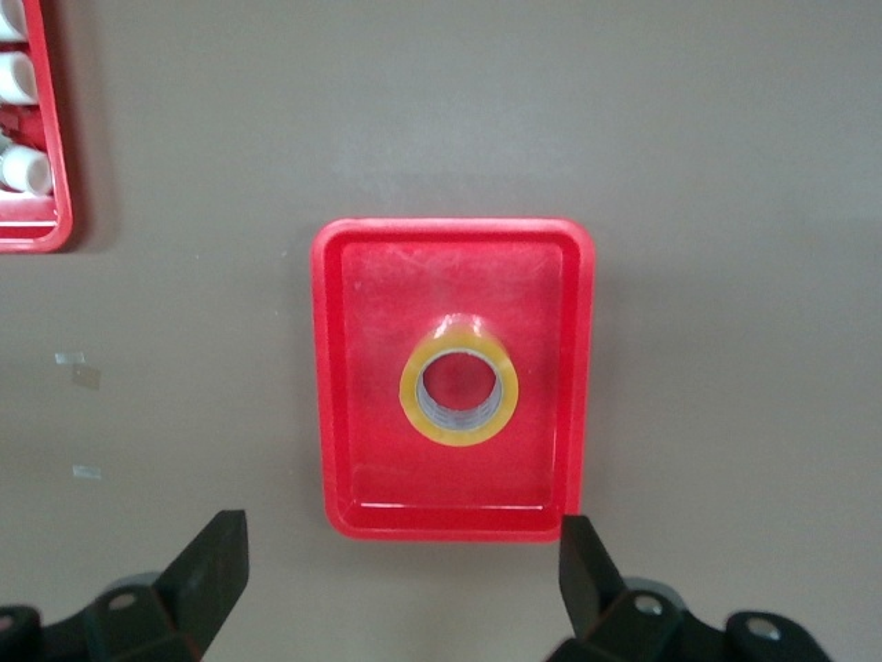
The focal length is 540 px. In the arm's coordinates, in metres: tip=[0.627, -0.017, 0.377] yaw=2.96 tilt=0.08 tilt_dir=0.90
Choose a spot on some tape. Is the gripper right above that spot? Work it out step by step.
Tape: at (448, 426)
Where the gripper would land: (444, 320)
Error right in the image ≈ 0.004 m
Error up in the image ≈ -0.097 m
Image right, in the arm's axes = (cos(yaw), sin(yaw)) = (cos(2.96), sin(2.96)) = (-0.984, 0.181)
Image up, in the arm's axes = (-sin(yaw), cos(yaw)) = (-0.181, -0.984)
Move = error right * image right + error up * image up = 0.004 * (-0.984, 0.181) + (-0.097) * (-0.181, -0.984) = (0.014, 0.096) m
New position = tip + move = (0.627, -0.017) + (0.014, 0.096) = (0.641, 0.079) m
Distance to move = sqrt(0.014^2 + 0.096^2) = 0.097 m
Lined up (within 0.02 m)? 0.097 >= 0.02, so no
